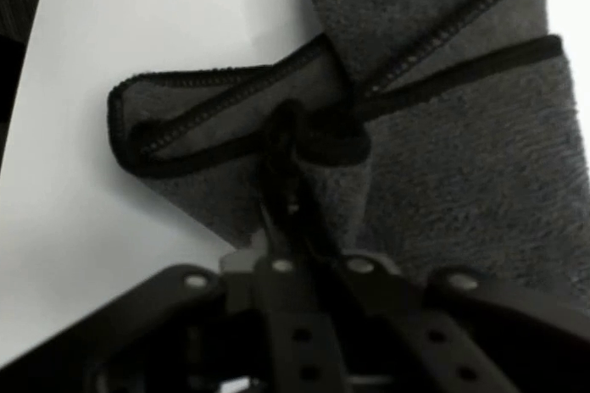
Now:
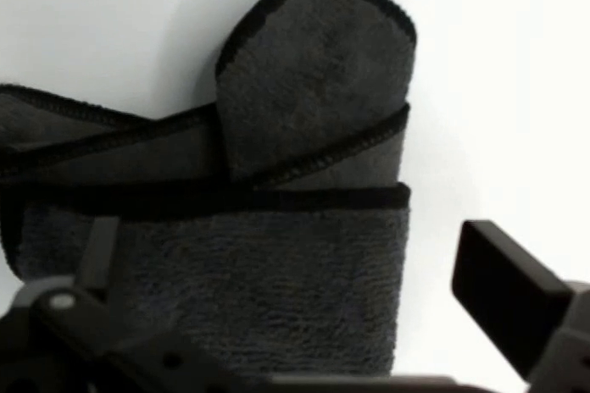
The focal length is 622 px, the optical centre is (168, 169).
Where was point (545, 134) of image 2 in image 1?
out of view
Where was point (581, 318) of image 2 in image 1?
on the gripper
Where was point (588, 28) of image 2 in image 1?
out of view
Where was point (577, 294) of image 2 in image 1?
on the gripper
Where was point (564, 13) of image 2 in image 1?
out of view
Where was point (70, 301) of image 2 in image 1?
on the gripper
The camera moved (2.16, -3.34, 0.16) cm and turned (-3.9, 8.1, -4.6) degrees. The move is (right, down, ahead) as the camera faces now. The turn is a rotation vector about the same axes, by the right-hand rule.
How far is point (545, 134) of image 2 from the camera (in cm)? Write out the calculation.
In image 1: out of view, so can't triangulate
Depth ≈ 22.2 cm
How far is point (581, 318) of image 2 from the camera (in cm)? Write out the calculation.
In image 1: it moves with the camera, so can't triangulate
Depth ≈ 10.8 cm
